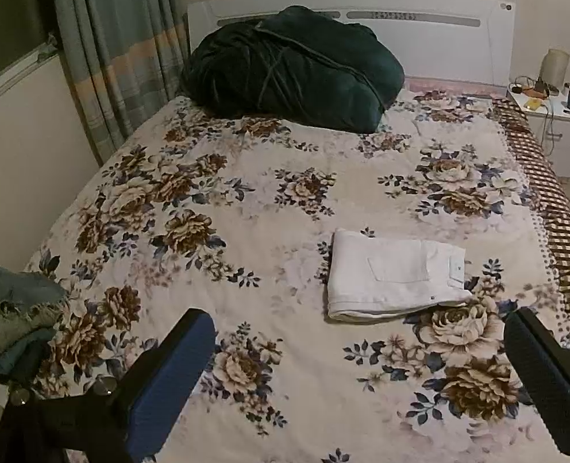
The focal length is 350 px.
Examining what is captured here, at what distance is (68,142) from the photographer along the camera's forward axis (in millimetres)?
1269

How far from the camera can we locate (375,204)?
95.5 cm

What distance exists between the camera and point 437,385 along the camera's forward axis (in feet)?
1.93

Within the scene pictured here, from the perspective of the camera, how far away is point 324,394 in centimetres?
62.1

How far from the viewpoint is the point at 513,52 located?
4.584 feet

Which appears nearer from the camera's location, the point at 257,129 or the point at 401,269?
the point at 401,269

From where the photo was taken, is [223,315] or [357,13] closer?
[223,315]

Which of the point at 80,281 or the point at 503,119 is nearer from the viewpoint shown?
the point at 80,281

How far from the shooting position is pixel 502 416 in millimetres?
506

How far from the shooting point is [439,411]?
1.808 ft

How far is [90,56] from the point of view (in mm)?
1199

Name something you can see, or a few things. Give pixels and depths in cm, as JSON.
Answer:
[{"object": "floral bedspread", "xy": [262, 185], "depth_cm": 107.1}, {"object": "dark green quilt", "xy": [292, 70], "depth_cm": 123.8}]

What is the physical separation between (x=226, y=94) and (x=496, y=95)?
4.082 ft

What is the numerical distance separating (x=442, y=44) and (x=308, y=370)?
5.215 ft

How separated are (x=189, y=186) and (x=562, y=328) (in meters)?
1.12

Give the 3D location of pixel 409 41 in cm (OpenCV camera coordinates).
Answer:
(58.0, -93.7, 147.5)

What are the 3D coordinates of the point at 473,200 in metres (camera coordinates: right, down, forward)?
(0.535, -0.084, 0.905)

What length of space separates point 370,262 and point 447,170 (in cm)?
47.0
